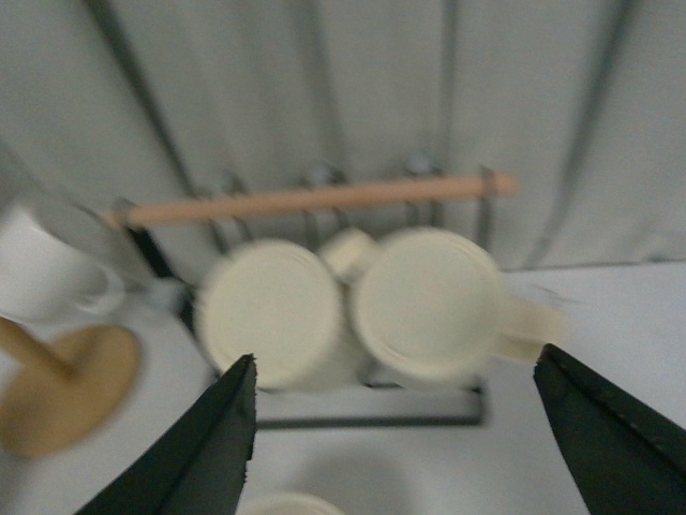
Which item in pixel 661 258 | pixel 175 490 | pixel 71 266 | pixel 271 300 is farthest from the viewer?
pixel 661 258

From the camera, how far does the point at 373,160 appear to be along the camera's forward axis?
0.999 ft

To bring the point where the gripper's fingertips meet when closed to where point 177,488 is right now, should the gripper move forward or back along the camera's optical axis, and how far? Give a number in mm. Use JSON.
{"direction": "back", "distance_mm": 38}

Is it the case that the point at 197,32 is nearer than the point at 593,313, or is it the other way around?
the point at 197,32

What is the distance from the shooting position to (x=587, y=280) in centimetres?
37.6

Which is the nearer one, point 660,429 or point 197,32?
point 660,429

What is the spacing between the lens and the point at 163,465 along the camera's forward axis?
0.217 feet

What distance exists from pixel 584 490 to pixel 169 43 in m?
0.28

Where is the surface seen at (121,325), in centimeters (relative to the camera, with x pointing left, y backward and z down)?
(22.3, -42.7, 6.3)

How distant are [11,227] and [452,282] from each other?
0.915ft

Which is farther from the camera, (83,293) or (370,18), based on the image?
(83,293)

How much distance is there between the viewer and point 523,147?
0.972ft

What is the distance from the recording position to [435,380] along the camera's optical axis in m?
0.19

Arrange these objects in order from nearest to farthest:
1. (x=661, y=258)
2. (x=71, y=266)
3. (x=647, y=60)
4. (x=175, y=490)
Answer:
1. (x=175, y=490)
2. (x=647, y=60)
3. (x=71, y=266)
4. (x=661, y=258)

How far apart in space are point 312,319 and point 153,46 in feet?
0.62

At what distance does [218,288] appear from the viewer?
8.53 inches

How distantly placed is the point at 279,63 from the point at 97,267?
19.0cm

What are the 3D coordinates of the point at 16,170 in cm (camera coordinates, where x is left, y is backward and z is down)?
(24.4, -31.6, -6.9)

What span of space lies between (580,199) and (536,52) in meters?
0.14

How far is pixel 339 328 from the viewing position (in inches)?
7.93

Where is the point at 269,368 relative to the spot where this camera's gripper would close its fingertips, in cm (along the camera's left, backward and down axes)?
(4.3, -10.2, 2.8)

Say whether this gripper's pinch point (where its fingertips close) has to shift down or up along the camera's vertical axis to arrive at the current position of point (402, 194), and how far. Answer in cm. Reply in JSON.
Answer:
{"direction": "up", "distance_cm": 5.8}

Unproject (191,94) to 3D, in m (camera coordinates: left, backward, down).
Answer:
(0.098, -0.273, -0.108)

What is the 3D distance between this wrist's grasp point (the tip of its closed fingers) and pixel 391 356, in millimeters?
97

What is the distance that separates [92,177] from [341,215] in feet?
0.66

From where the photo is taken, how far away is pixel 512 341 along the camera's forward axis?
0.19m

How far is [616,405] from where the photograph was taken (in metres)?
0.08
